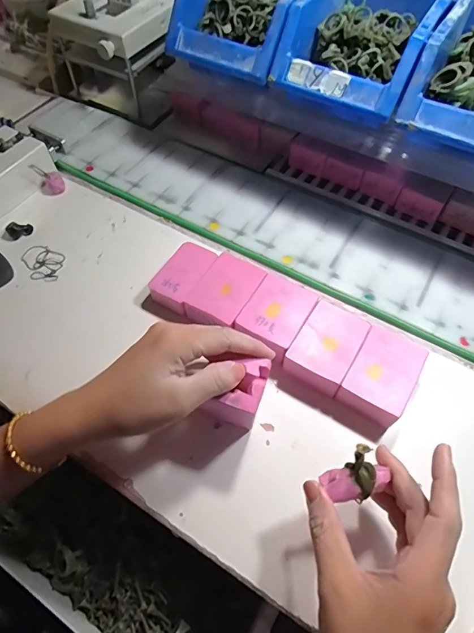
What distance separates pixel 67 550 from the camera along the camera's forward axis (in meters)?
0.369

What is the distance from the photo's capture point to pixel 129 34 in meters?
0.488

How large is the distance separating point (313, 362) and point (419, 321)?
5.07 inches

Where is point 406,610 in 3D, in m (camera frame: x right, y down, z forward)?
(0.090, 0.157, 0.214)

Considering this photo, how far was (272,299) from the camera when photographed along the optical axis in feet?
1.235

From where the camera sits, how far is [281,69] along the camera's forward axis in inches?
14.91

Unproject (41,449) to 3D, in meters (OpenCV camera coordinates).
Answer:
(-0.130, 0.089, 0.266)

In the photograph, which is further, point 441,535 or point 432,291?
point 432,291

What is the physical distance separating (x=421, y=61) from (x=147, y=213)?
12.40 inches

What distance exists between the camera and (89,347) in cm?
40.0

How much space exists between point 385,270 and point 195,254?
201 mm

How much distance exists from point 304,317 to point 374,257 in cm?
12.9

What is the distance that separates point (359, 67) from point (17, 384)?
449mm

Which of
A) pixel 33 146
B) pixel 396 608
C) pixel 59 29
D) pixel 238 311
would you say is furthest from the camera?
pixel 59 29

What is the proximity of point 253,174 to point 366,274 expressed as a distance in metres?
0.202

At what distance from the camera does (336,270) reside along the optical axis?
42.7 centimetres

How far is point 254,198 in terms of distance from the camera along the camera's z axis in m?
0.484

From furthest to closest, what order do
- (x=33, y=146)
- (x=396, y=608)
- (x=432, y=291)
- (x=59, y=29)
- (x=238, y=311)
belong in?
(x=59, y=29) → (x=33, y=146) → (x=432, y=291) → (x=238, y=311) → (x=396, y=608)

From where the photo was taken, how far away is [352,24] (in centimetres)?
38.5

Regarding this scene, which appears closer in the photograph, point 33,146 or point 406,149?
point 406,149

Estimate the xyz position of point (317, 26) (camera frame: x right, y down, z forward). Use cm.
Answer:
(7.9, -28.5, 39.5)

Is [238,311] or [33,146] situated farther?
[33,146]

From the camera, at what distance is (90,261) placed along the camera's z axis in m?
0.443
